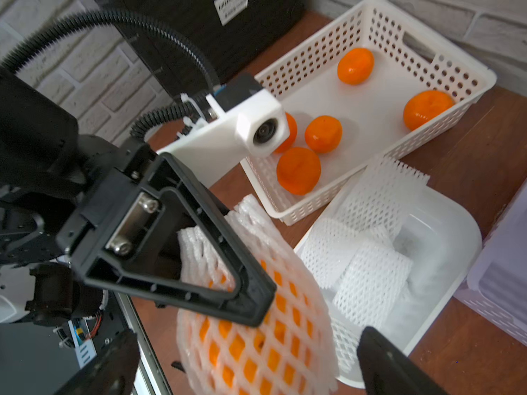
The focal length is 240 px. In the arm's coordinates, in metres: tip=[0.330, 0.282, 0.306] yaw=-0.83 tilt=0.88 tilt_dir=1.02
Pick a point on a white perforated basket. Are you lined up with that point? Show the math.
White perforated basket: pixel (471, 73)
Spot straight below the gripper: (250, 342)
Error right in the image ≈ 0.239 m
Error up in the image ≈ 0.287 m
Image right, in the arm's axes = (cos(yaw), sin(yaw)) = (cos(-0.83), sin(-0.83)) = (0.675, -0.738)
Image up, in the arm's axes = (-sin(yaw), cos(yaw)) = (0.738, 0.675)
Move = error right × image right + error up × image up = 0.239 × (0.675, -0.738) + 0.287 × (0.738, 0.675) = (0.373, 0.017) m
New position = tip + move = (0.330, 0.282) + (0.373, 0.017) = (0.703, 0.299) m
Distance to move = √(0.373² + 0.017²) = 0.373 m
Lined up (within 0.02 m)? 0.373 ≥ 0.02, so no
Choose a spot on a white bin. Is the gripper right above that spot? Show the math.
White bin: pixel (464, 226)
Spot straight below the gripper: (250, 342)
Error right in the image ≈ 0.189 m
Error up in the image ≈ 0.097 m
Image right, in the arm's axes = (cos(yaw), sin(yaw)) = (cos(-0.83), sin(-0.83)) = (0.675, -0.738)
Image up, in the arm's axes = (-sin(yaw), cos(yaw)) = (0.738, 0.675)
Move = error right × image right + error up × image up = 0.189 × (0.675, -0.738) + 0.097 × (0.738, 0.675) = (0.199, -0.074) m
New position = tip + move = (0.330, 0.282) + (0.199, -0.074) = (0.529, 0.208) m
Distance to move = √(0.199² + (-0.074)²) = 0.212 m
Lined up (within 0.02 m)? 0.212 ≥ 0.02, so no
